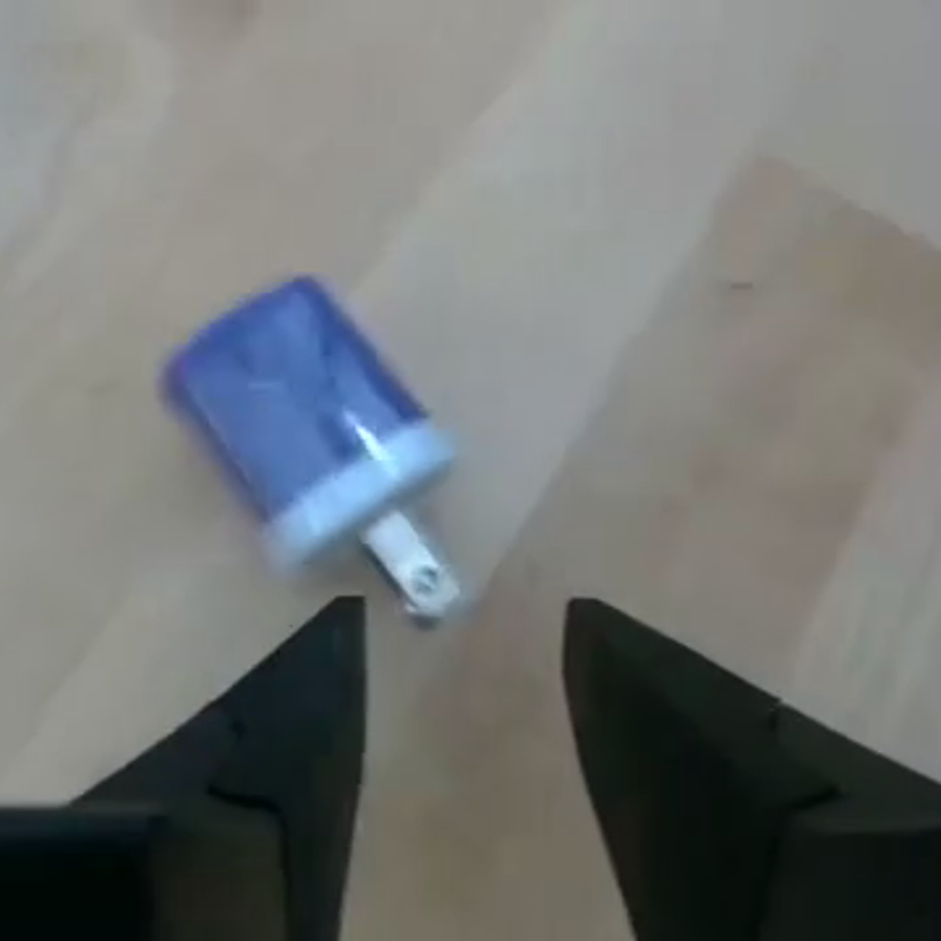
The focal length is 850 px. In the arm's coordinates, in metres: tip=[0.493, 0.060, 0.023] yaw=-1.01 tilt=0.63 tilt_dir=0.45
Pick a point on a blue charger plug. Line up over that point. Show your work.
Blue charger plug: at (304, 429)
Spot straight below the gripper: (439, 641)
Gap right in the picture ≈ -0.021 m
Gap up in the picture ≈ 0.025 m
Picture right, in the arm's axes = (cos(yaw), sin(yaw)) = (cos(-1.01), sin(-1.01)) = (0.532, -0.847)
Picture up, in the arm's axes = (-sin(yaw), cos(yaw)) = (0.847, 0.532)
Move = gap right × picture right + gap up × picture up = -0.021 × (0.532, -0.847) + 0.025 × (0.847, 0.532) = (0.010, 0.031) m
New position = tip + move = (0.493, 0.060) + (0.010, 0.031) = (0.503, 0.091) m
Distance to move = √(0.010² + 0.031²) = 0.033 m
Lined up to begin with (within 0.02 m)? 0.033 ≥ 0.02, so no
